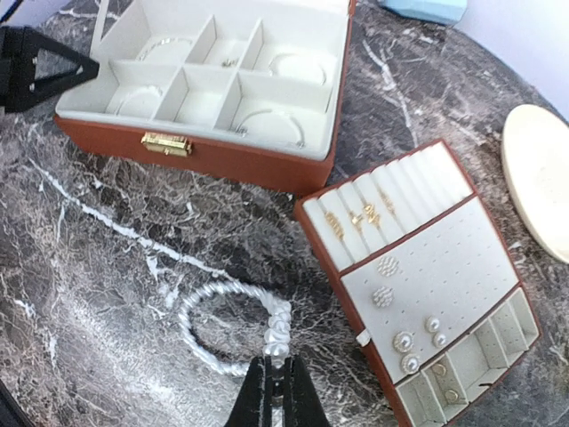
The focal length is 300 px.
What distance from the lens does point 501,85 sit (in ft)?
1.02

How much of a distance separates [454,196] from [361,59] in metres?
0.18

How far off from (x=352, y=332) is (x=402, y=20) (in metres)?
0.39

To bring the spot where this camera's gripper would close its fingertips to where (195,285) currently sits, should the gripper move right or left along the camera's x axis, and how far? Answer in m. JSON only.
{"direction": "left", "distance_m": 0.062}

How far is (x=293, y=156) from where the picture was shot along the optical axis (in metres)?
0.19

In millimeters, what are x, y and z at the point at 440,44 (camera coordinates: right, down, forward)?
(221, -229, 326)

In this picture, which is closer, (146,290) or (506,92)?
(146,290)

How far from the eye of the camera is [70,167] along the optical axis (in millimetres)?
248

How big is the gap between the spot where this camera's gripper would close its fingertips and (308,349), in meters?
0.13

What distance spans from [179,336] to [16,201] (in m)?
0.22

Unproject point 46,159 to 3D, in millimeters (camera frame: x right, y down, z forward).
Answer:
(-237, -56, 250)

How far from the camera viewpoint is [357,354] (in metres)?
0.21

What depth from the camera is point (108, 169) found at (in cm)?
24.8

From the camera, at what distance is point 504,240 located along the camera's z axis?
0.24 m

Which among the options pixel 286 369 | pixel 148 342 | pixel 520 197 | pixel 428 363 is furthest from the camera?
pixel 520 197

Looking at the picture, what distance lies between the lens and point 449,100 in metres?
0.29

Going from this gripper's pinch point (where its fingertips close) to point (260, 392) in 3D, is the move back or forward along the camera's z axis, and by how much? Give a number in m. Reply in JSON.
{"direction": "back", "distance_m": 0.021}

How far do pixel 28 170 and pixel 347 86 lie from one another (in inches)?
13.62

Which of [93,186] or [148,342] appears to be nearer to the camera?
[148,342]

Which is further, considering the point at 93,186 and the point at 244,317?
the point at 93,186

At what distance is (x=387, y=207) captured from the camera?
222 millimetres

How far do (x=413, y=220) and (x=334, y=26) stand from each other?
19.8 centimetres

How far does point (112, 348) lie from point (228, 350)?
0.09 metres

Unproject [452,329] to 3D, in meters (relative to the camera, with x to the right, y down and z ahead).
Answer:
(0.133, 0.087, 0.192)

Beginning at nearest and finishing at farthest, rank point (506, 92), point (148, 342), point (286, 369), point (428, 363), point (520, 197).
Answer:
1. point (286, 369)
2. point (428, 363)
3. point (148, 342)
4. point (520, 197)
5. point (506, 92)

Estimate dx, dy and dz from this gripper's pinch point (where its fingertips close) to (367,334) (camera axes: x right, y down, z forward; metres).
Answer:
(0.062, 0.030, 0.097)

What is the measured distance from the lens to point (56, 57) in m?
0.30
